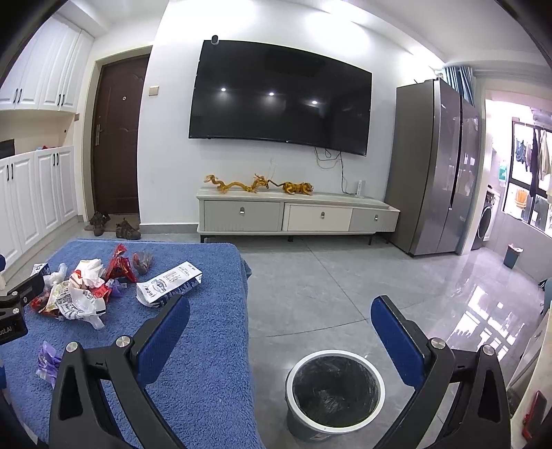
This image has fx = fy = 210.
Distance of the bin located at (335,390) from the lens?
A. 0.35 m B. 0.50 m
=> B
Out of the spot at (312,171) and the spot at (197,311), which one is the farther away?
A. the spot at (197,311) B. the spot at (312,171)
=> B
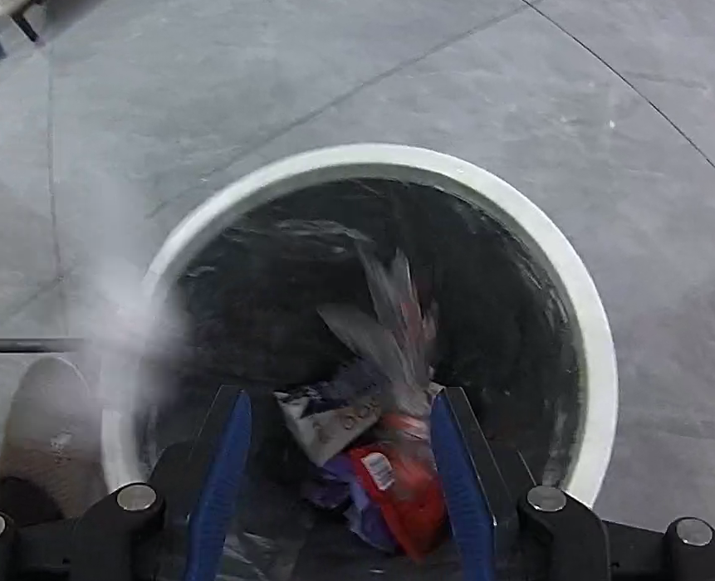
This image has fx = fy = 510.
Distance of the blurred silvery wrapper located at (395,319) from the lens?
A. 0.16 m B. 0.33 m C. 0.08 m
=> B
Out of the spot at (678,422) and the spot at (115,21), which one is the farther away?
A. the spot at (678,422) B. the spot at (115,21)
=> B
